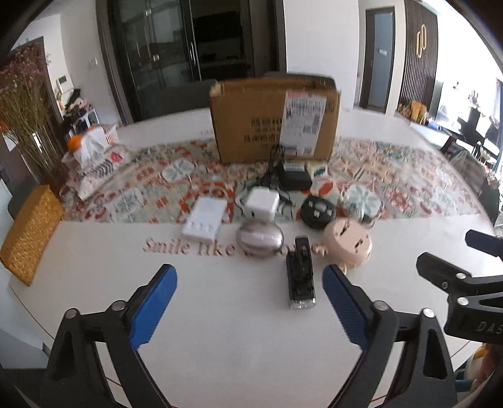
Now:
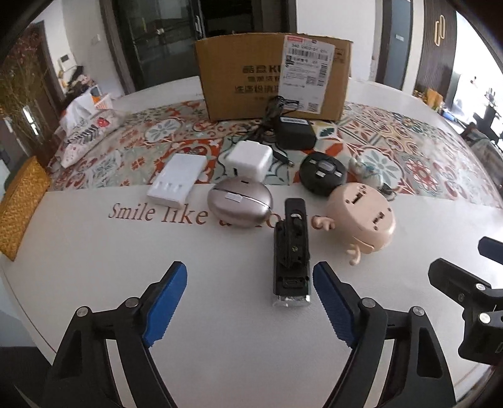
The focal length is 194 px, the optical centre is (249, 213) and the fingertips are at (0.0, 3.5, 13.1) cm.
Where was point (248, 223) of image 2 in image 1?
[267, 253]
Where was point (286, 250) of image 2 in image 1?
[298, 270]
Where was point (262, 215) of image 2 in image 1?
[278, 248]
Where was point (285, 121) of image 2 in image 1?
[287, 170]
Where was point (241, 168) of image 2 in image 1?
[257, 211]
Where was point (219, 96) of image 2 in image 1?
[230, 144]
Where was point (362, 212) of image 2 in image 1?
[347, 241]
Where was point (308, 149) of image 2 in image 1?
[305, 190]
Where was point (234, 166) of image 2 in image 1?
[252, 210]
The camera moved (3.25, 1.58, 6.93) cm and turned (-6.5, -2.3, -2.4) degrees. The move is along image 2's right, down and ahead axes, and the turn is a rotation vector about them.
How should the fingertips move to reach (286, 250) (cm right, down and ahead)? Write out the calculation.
Match in image 1: (298, 270)
Lens distortion: too large to triangulate
Depth by eye ~ 13.7 cm
Right of the camera = (x - centre x) * depth / focal length = (286 - 249) * 13.7 / 194 = 2.6 cm
Down from the camera = (y - centre y) * depth / focal length = (250 - 213) * 13.7 / 194 = 2.6 cm
Offset = (right, down, depth) - fingertips = (2.6, 2.6, 13.7) - (0.0, 3.5, 13.1) = (2.6, -0.9, 0.6) cm
Is that point where the fingertips would close? maybe
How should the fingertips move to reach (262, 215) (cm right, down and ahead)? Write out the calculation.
Match in image 1: (278, 248)
Lens distortion: small
Corrected for the turn = (278, 248) rotated by (6.5, 2.3, 2.4) degrees = (285, 227)
Parallax in x = 285 - 262 = 23 px
Pixels from centre = 285 - 249 = 36 px
Depth = (focal length * move right - pixels from centre * move ahead) / parallax = (194 * 3.25 - 36 * 6.93) / 23 = (630.5 - 249.48) / 23 = 381.02 / 23 = 16.6 cm
Right of the camera = (x - centre x) * depth / focal length = (262 - 249) * 16.6 / 194 = 1.1 cm
Down from the camera = (y - centre y) * depth / focal length = (215 - 213) * 16.6 / 194 = 0.2 cm
Offset = (right, down, depth) - fingertips = (1.1, 0.2, 16.6) - (0.0, 3.5, 13.1) = (1.1, -3.3, 3.5) cm
Is that point where the fingertips would close? no
